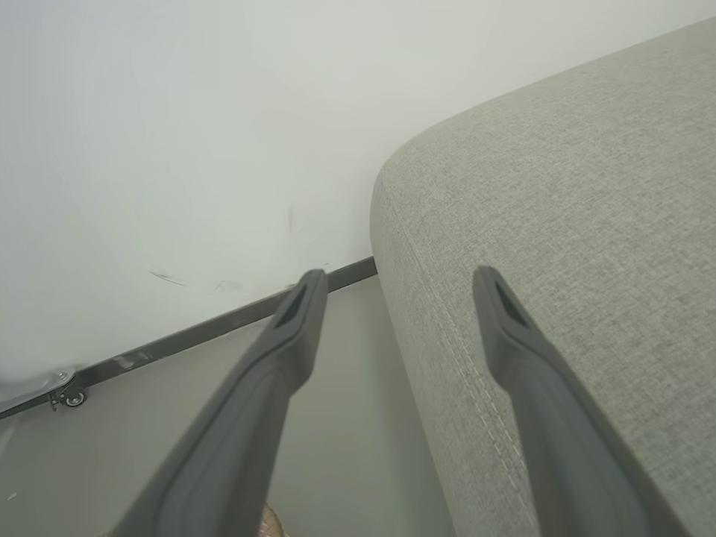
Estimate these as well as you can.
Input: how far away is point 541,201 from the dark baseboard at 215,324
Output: 0.740 m
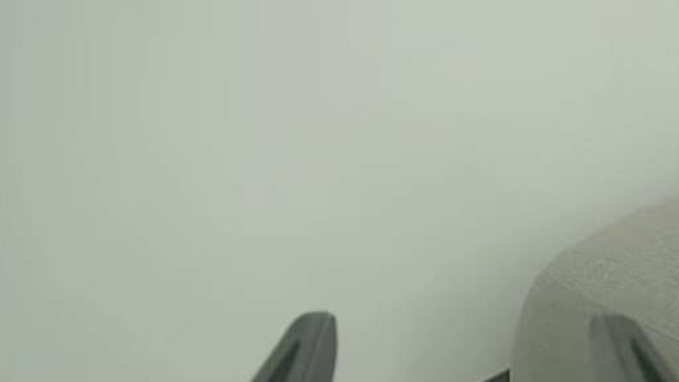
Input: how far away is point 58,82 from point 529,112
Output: 0.538 m
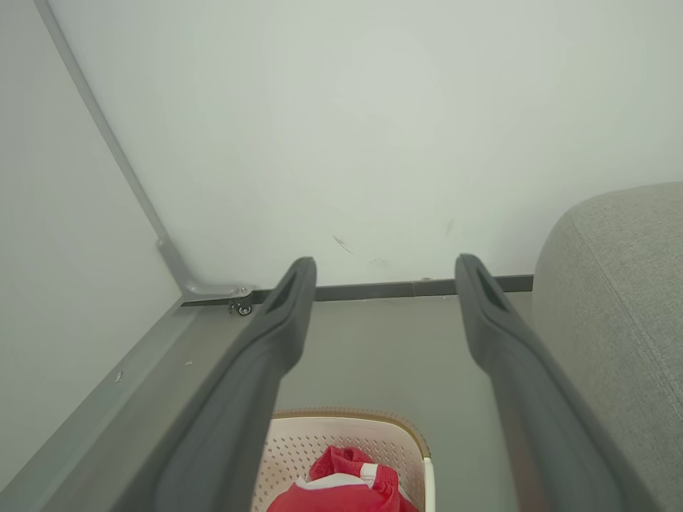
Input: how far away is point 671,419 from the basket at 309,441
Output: 0.453 m
